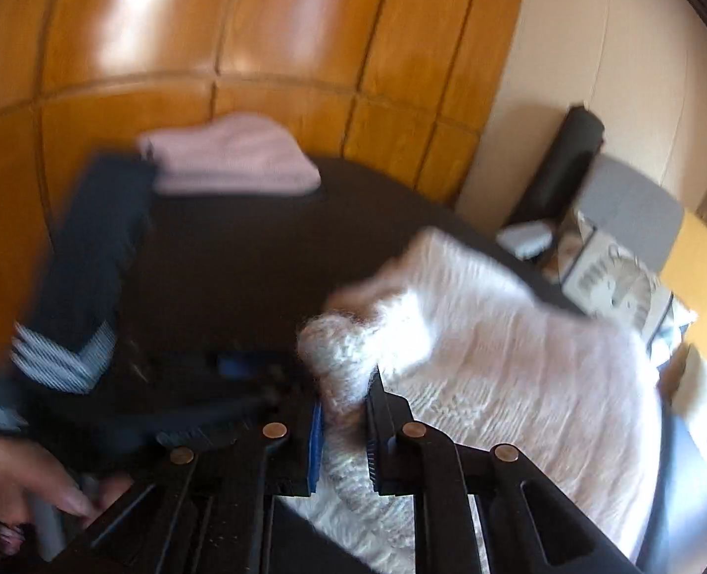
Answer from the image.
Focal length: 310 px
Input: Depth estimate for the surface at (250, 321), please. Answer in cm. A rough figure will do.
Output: 23 cm.
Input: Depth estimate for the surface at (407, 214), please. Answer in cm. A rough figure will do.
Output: 48 cm.
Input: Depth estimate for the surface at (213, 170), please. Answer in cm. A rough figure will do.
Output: 38 cm.
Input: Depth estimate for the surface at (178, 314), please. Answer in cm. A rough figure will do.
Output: 21 cm.
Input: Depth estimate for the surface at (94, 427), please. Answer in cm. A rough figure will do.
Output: 6 cm.
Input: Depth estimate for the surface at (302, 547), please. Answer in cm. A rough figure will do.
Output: 11 cm.
